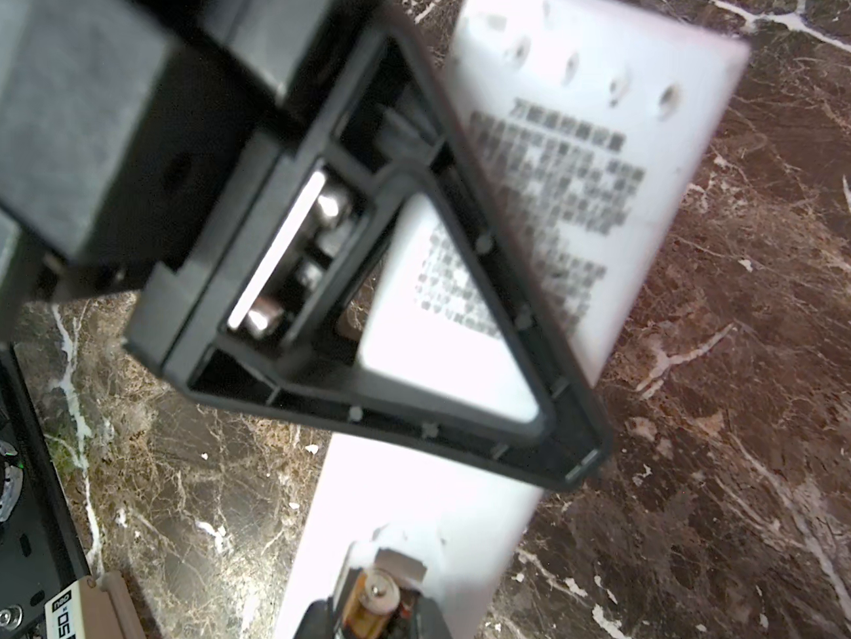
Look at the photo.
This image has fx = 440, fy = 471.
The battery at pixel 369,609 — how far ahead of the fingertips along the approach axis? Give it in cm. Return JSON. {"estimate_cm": 0.5}
